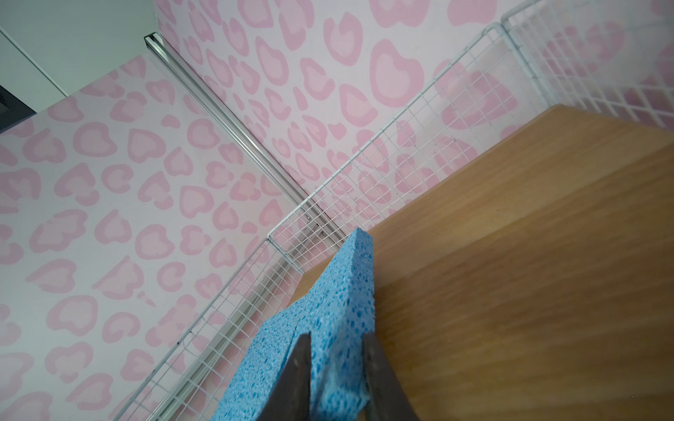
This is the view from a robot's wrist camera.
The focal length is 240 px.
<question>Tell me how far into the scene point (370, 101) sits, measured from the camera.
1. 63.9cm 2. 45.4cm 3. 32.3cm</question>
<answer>3. 32.3cm</answer>
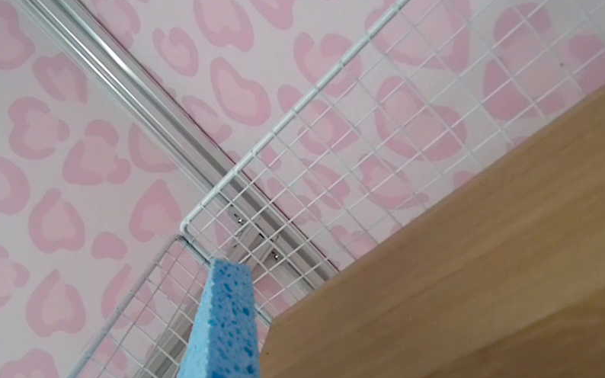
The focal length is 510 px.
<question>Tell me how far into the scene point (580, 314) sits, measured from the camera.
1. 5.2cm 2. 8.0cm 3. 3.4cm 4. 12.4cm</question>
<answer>4. 12.4cm</answer>
